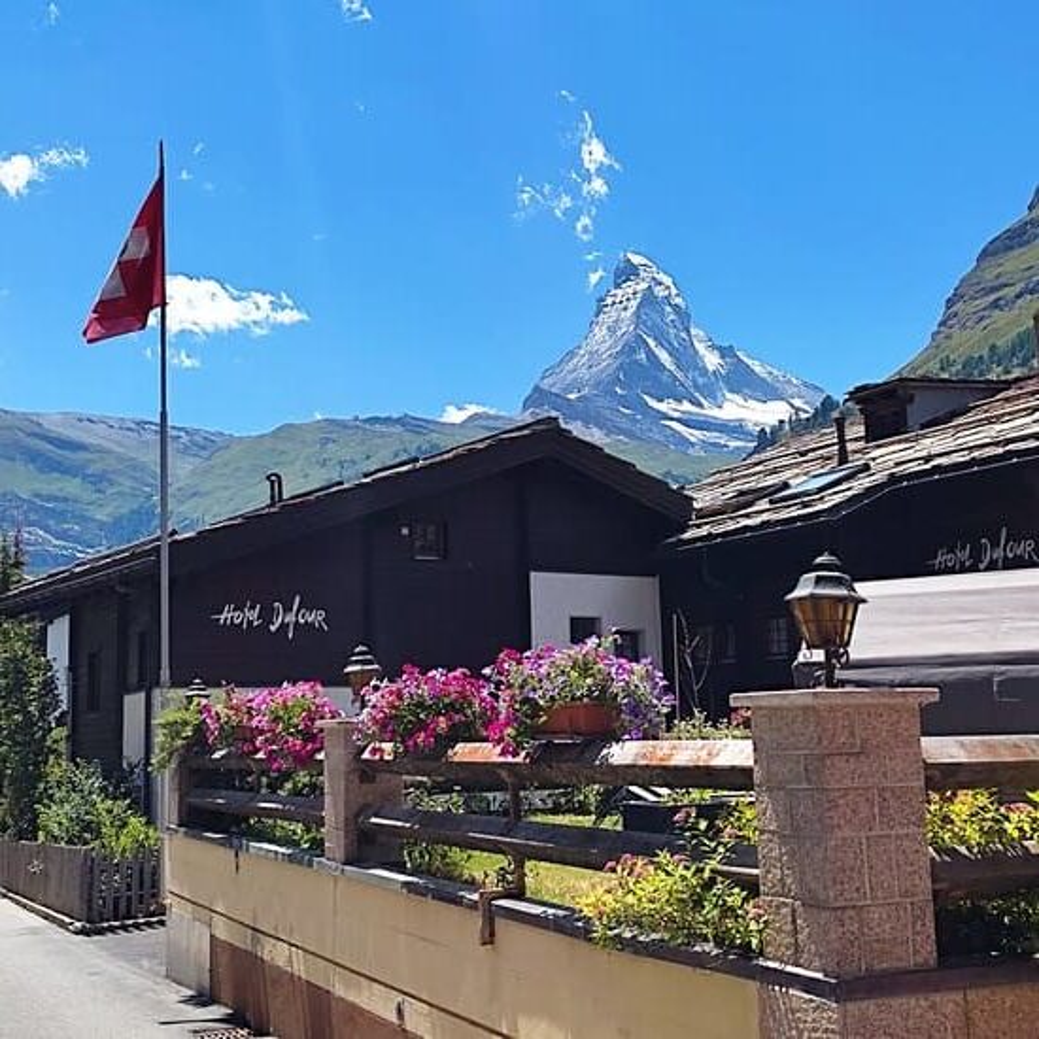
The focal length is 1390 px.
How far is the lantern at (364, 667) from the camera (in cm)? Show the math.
Endpoints: (347, 683), (375, 655)
Physical size: about 28.1 cm
Size in the image = sqrt((375 - 347)^2 + (683 - 655)^2) = 40 px
Depth = focal length * physical size / size in the image = 1390 * 28.1 / 40 = 976.5 cm
